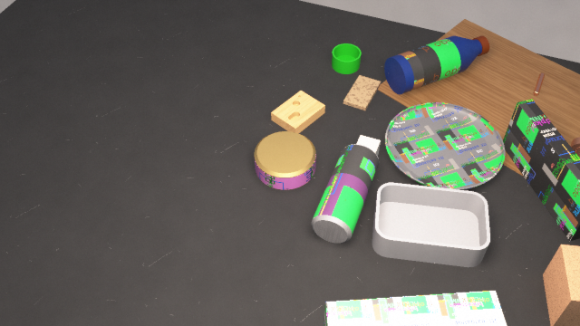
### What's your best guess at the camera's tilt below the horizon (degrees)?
49 deg

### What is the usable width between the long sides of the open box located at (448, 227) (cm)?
8.1 centimetres

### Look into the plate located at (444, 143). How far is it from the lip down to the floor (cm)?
1.1 centimetres

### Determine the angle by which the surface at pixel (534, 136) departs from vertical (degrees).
0 deg

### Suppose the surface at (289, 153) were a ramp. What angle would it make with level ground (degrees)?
0 deg

